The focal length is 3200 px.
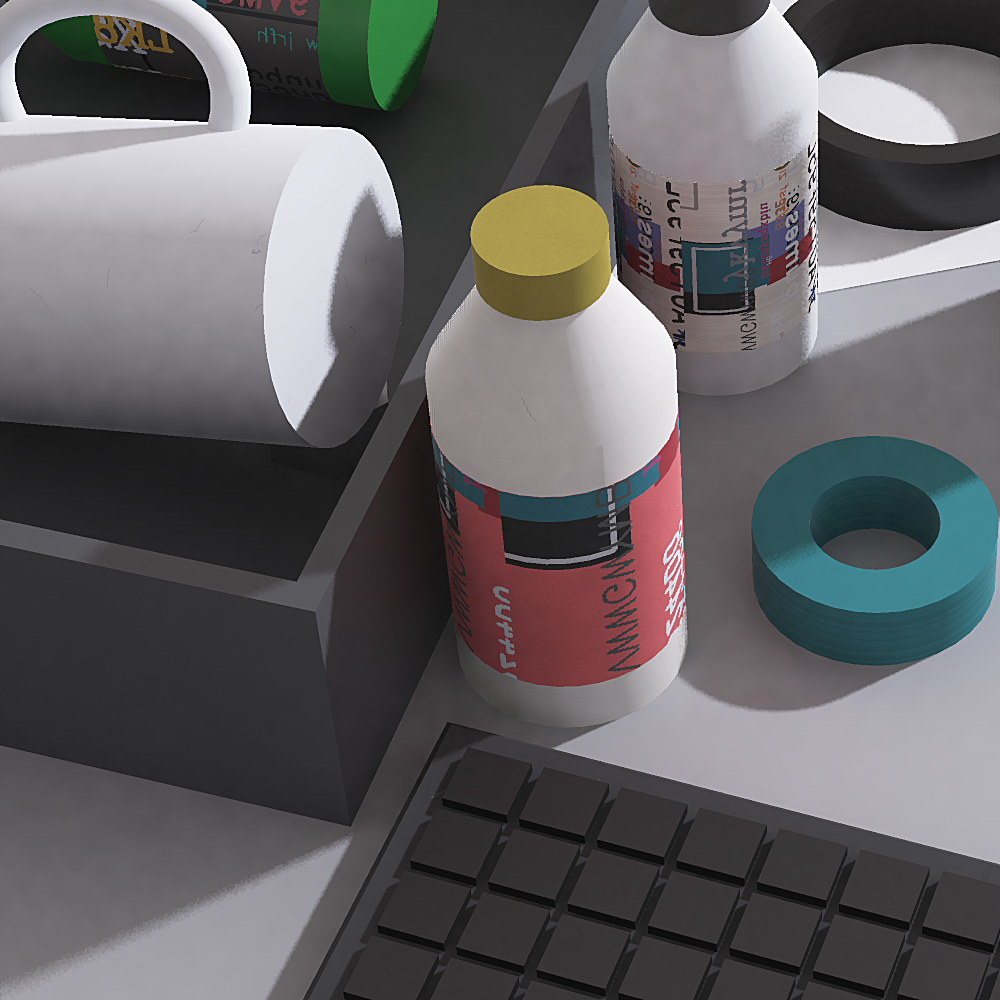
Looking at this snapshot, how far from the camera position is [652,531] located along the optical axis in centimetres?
73.4

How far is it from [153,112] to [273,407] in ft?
0.660

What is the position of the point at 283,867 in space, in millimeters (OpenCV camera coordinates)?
(-50, 86, 745)

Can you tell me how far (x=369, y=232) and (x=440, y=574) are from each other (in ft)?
0.296

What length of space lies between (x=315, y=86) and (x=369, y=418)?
13.1 centimetres

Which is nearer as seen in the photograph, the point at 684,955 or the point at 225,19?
the point at 684,955

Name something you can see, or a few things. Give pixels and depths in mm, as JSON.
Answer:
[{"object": "bottle", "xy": [558, 470], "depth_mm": 707}]

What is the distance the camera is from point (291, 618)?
703 mm

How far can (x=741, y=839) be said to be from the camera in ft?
2.363

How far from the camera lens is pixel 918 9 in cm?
93.4

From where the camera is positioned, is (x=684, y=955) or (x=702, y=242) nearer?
(x=684, y=955)

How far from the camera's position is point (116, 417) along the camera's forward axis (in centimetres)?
79.5

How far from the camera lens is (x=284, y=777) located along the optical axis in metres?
0.747

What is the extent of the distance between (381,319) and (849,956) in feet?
0.708

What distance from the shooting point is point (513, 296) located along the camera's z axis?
690mm

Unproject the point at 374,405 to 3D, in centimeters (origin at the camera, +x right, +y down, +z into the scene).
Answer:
(-3.2, -2.4, 81.6)

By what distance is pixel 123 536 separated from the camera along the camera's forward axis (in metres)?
0.820

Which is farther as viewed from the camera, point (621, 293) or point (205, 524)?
point (205, 524)
